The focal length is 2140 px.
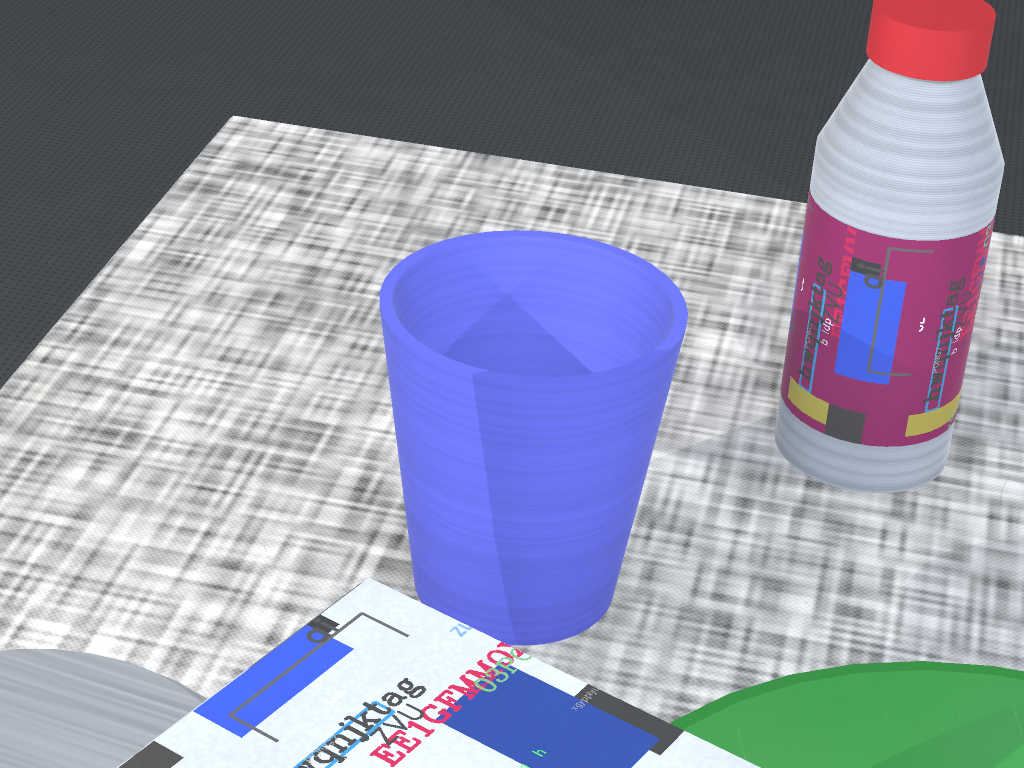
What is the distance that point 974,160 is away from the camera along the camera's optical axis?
529mm

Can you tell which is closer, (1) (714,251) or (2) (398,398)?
(2) (398,398)

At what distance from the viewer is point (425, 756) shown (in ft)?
0.802

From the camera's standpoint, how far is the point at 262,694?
252mm

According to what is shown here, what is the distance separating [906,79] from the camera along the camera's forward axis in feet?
1.719

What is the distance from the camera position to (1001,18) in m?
2.871

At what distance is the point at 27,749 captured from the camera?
0.309m

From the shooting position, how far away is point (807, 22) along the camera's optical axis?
2.820 metres

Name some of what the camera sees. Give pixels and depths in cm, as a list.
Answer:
- cup (525, 447): 47.0 cm

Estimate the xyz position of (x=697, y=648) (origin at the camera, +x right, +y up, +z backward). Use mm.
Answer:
(45, -64, -513)

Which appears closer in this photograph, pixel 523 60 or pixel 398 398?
pixel 398 398

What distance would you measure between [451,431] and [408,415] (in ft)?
0.048

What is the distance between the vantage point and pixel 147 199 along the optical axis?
90.02 inches

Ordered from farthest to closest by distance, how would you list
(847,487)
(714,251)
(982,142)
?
(714,251), (847,487), (982,142)

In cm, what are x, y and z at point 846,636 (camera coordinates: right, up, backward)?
(8.1, -6.1, -52.0)

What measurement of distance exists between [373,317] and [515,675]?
1.270ft

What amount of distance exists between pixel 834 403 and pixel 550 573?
0.109 metres

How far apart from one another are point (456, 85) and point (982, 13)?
6.842ft
